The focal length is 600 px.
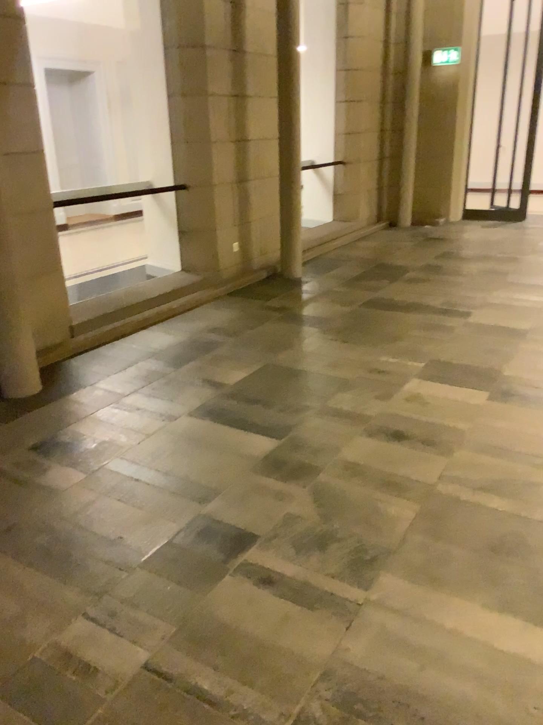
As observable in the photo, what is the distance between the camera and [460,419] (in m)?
3.11

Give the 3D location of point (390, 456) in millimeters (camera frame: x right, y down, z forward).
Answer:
(560, 472, 2795)

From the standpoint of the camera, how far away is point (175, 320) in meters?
4.79

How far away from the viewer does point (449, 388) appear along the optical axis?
11.4 feet

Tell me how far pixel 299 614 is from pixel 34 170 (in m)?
2.77

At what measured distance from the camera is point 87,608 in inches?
75.6

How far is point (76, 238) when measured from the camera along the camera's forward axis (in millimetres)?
4746

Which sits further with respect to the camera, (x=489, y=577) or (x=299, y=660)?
(x=489, y=577)

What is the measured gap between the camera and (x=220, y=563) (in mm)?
2115

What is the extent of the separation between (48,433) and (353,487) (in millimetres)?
1575

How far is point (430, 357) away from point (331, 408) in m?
1.00

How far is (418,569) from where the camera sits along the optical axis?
207 centimetres

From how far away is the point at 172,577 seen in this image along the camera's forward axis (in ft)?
6.72

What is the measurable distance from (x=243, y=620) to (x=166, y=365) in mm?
2242

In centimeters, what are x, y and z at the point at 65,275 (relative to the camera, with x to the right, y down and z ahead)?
(-161, -63, 471)

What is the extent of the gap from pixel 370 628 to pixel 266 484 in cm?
89

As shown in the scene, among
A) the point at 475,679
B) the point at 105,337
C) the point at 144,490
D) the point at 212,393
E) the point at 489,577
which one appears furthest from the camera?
the point at 105,337

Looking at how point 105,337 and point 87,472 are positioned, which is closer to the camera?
point 87,472

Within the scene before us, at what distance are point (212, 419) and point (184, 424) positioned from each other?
0.51 ft

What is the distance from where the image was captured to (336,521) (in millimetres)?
2342

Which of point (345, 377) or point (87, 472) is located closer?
point (87, 472)

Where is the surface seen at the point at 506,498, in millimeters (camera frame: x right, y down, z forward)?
(963, 586, 2445)

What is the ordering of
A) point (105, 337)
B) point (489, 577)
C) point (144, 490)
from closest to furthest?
point (489, 577) < point (144, 490) < point (105, 337)
